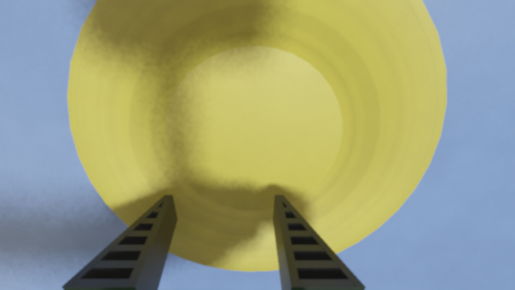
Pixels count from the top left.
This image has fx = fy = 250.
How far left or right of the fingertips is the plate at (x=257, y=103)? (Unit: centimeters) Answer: Right: 1.5cm
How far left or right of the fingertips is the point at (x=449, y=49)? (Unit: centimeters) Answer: Right: 9.2cm
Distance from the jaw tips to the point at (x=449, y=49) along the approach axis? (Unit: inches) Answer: 0.6in
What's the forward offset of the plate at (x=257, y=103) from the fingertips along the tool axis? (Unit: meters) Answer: 0.013m
